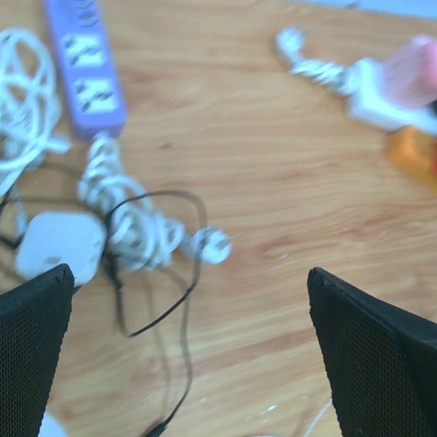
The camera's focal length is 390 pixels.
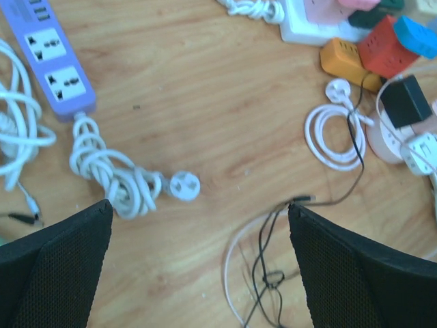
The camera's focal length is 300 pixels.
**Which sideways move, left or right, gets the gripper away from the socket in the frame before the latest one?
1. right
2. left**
1.

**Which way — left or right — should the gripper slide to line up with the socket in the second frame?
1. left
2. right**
1.

